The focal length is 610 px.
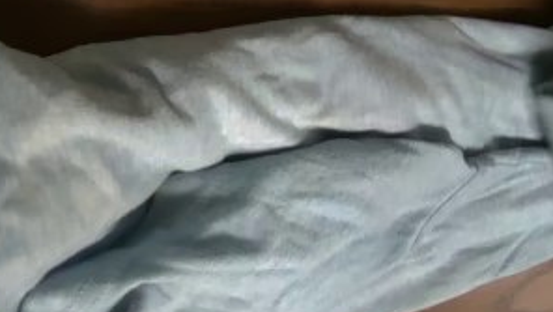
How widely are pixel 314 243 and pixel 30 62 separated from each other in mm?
121

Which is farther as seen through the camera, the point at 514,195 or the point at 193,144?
the point at 514,195

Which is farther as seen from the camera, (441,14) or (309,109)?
(441,14)

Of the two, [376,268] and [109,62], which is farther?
[376,268]

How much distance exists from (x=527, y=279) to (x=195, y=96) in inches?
10.40

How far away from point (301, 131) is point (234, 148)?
28mm

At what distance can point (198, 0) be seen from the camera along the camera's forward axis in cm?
21.6

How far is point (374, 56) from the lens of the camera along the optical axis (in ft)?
0.80

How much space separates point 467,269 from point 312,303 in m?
0.10

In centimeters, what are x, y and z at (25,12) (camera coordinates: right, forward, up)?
(-8.0, 18.5, 4.6)

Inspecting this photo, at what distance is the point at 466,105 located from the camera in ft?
0.91

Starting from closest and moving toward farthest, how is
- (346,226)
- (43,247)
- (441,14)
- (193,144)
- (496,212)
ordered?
(43,247) → (193,144) → (346,226) → (441,14) → (496,212)

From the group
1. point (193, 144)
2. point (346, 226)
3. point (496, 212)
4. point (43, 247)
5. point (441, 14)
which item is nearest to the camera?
point (43, 247)

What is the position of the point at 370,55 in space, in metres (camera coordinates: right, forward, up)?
(0.035, 0.242, 0.039)

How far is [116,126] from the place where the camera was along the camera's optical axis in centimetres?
17.5

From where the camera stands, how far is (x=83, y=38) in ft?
0.65

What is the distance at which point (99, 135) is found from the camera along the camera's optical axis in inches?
6.85

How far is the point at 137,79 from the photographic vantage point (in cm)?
18.3

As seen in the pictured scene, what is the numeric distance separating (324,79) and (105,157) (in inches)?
3.49

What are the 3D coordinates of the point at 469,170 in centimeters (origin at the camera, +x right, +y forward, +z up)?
(8.2, 27.7, -0.7)

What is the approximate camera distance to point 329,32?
232 millimetres

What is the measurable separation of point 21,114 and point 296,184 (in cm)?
10.3

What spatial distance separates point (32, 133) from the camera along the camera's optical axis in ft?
0.53
